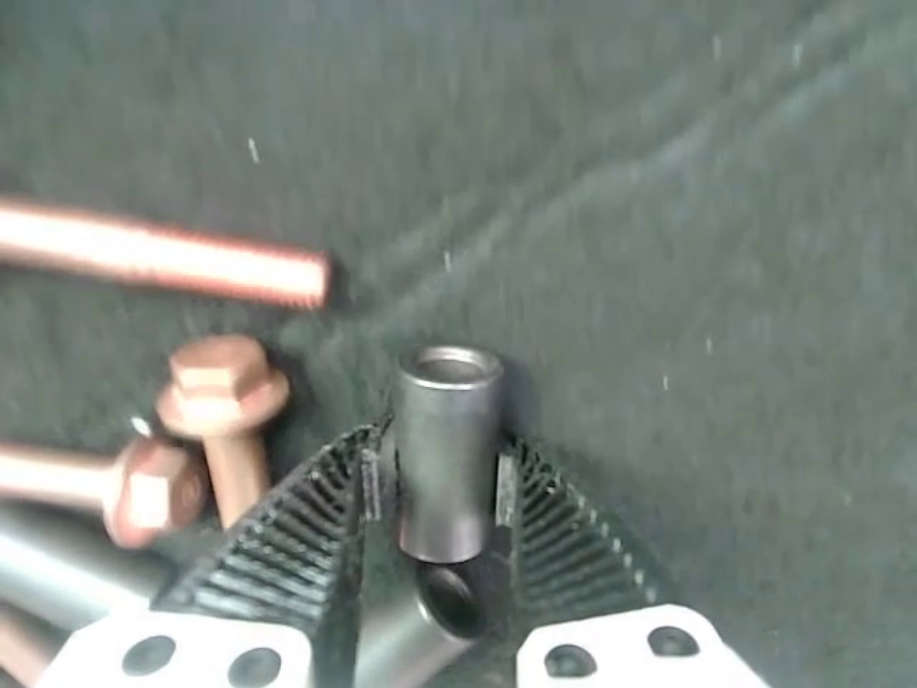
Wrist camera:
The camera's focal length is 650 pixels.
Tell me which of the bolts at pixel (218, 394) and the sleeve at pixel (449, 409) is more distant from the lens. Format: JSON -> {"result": "bolts"}
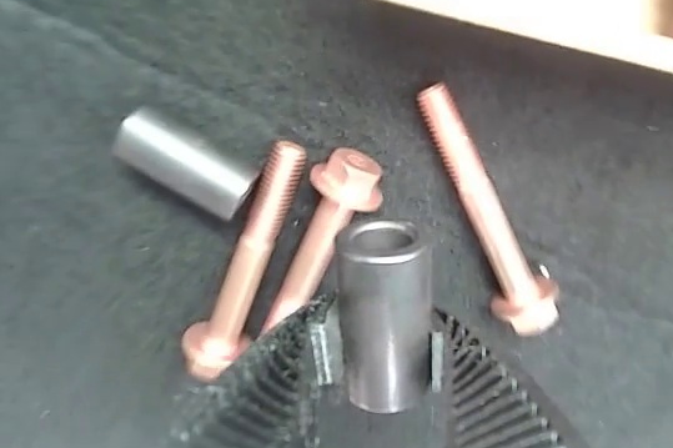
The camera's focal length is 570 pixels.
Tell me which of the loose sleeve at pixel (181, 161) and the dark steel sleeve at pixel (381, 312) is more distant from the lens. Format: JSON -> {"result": "loose sleeve"}
